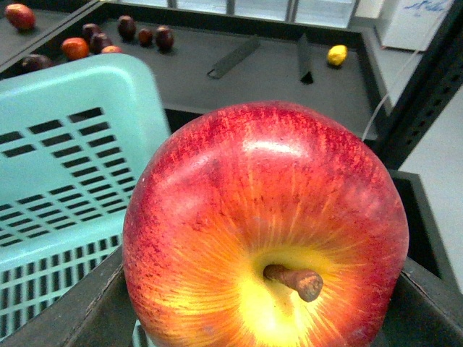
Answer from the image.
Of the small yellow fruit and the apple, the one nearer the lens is the apple.
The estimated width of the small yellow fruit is 7.4 cm.
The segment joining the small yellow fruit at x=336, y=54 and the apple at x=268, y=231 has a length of 119.4 cm.
